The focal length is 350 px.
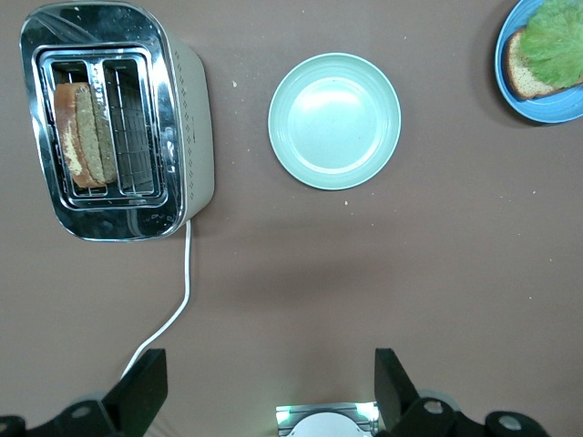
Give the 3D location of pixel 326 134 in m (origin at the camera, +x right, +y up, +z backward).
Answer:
(0.050, 0.136, -0.545)

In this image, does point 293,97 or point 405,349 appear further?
point 405,349

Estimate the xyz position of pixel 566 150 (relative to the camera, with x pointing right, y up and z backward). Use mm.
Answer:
(437, 116, -563)

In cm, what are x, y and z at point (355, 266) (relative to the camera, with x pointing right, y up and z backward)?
(10.5, -7.5, -60.4)

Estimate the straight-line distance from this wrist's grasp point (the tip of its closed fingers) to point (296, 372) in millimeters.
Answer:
535

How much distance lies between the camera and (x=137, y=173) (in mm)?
408

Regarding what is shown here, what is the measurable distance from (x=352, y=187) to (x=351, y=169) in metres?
0.03

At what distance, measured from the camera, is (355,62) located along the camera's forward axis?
0.51m

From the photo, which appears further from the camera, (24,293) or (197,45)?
(24,293)

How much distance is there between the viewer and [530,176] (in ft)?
1.88

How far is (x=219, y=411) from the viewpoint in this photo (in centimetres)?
67.3

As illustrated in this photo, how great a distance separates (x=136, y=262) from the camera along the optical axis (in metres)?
0.60

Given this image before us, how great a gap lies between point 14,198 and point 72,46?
0.35 metres

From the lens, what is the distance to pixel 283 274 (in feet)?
1.99

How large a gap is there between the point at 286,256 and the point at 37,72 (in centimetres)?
40.5

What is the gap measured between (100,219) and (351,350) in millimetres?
470

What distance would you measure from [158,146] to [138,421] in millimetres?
310

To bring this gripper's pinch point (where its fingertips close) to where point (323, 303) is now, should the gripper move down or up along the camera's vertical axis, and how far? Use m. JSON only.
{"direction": "down", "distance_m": 0.080}

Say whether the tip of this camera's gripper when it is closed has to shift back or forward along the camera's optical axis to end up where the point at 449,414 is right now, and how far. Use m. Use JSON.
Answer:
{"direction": "back", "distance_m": 0.063}

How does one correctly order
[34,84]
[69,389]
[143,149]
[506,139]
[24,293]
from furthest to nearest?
1. [69,389]
2. [24,293]
3. [506,139]
4. [143,149]
5. [34,84]

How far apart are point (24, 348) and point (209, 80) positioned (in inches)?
22.82

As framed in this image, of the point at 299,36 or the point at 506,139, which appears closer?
the point at 299,36

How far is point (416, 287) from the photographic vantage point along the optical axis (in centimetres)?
61.5

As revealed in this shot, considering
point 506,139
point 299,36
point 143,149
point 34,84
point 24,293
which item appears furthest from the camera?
point 24,293

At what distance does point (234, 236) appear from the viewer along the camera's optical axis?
0.59m

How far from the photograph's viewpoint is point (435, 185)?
573 mm

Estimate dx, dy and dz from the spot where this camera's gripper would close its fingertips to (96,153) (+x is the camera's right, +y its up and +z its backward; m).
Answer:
(-0.196, 0.134, -0.200)
